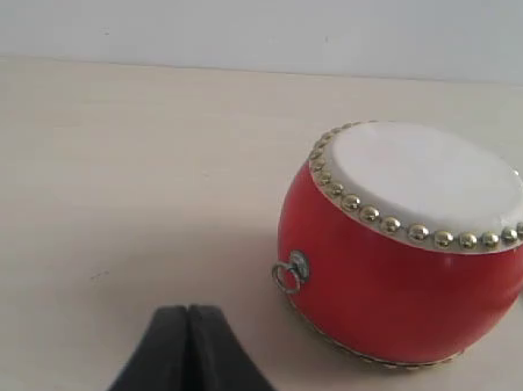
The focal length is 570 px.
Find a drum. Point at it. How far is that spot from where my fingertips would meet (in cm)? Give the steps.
Where the fingertips would meet: at (189, 346), depth: about 12.0 cm
Drum: at (405, 245), depth: about 28.0 cm
Forward = object depth - fingertip depth = 28.0 - 12.0 = 16.0 cm
Right of the fingertips: about 10.7 cm
Down from the fingertips: about -0.7 cm
Straight-line distance = sqrt(forward^2 + right^2 + down^2) = sqrt(16.0^2 + 10.7^2 + (-0.7)^2) = 19.3 cm
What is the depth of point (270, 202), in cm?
46.4
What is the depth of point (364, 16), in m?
0.64
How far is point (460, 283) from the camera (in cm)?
28.3
